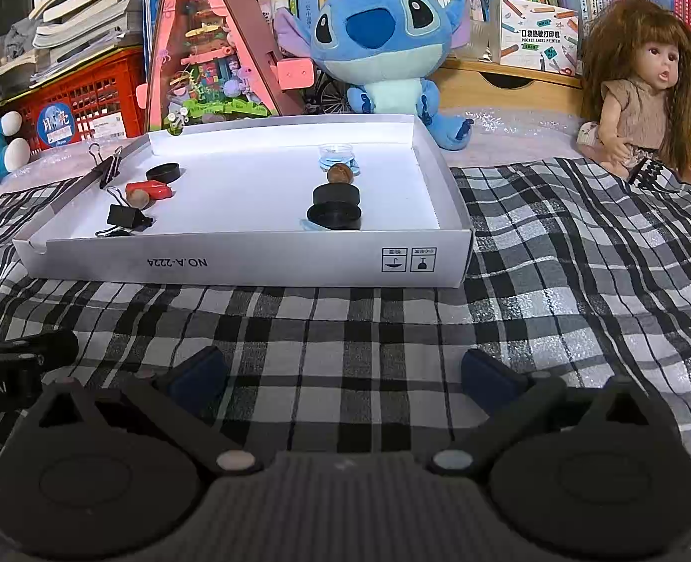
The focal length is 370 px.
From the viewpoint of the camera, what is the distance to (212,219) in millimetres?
245

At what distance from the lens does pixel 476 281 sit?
188 millimetres

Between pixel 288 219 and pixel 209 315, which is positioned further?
pixel 288 219

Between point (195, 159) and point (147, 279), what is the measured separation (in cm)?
19.7

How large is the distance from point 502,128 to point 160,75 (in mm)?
398

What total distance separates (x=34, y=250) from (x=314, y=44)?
0.321 m

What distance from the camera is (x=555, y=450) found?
5.4 cm

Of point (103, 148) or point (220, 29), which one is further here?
point (103, 148)

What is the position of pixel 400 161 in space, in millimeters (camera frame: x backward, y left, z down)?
(-310, -48, -104)

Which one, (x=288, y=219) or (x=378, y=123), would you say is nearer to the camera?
(x=288, y=219)

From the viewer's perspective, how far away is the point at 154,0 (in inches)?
13.41

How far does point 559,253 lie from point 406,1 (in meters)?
0.263

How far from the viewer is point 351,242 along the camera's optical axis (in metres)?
0.171

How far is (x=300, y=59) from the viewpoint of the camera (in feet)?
1.122

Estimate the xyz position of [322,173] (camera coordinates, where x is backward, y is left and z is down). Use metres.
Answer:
(-0.296, 0.019, -0.088)

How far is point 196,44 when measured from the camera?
1.038 ft

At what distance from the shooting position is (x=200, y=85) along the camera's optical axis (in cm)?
34.4

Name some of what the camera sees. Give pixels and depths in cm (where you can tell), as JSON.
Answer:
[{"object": "doll", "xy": [644, 95], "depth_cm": 28.4}, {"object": "clear lid", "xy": [336, 152]}]
